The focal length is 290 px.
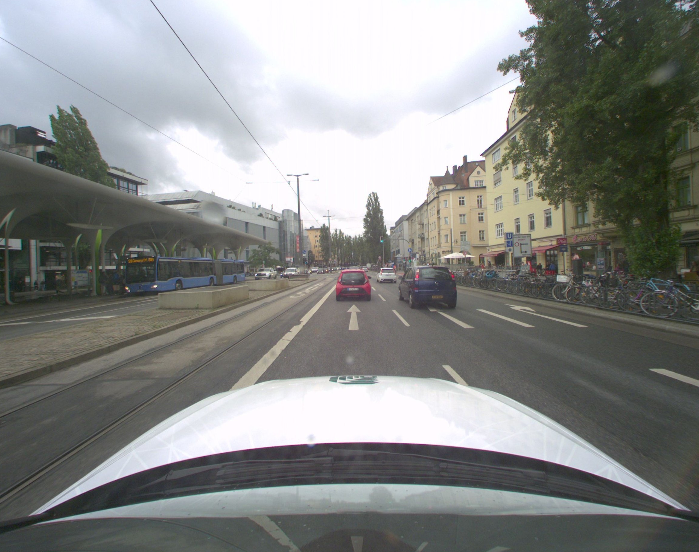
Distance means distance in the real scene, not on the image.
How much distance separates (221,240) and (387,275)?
103 ft

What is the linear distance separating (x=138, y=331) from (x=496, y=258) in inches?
1725

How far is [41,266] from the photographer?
4426 centimetres

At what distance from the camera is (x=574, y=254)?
27.2 m

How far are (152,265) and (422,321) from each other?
21.6 meters

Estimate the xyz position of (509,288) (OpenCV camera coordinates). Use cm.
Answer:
(821, 63, 1501)

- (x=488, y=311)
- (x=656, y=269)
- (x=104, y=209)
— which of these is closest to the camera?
(x=488, y=311)

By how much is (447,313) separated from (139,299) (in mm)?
19605

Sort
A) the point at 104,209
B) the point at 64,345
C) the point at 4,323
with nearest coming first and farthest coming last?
the point at 64,345, the point at 4,323, the point at 104,209

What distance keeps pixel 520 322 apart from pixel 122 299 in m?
22.6

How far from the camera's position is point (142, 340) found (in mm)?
6610

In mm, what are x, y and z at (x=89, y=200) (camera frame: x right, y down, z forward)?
(-17196, -4968, 19172)

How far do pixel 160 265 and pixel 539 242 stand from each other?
36.4 m

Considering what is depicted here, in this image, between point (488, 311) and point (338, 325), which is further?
point (488, 311)

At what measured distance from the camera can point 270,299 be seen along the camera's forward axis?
15155 millimetres

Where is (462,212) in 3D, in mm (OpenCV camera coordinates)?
(24233, -13635, 62547)

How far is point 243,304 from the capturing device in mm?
12625

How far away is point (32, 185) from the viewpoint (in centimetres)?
1429

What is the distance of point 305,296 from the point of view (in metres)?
15.9

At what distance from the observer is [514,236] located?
20683mm

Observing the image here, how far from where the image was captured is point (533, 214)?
1301 inches

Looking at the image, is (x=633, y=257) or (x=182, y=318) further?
(x=633, y=257)
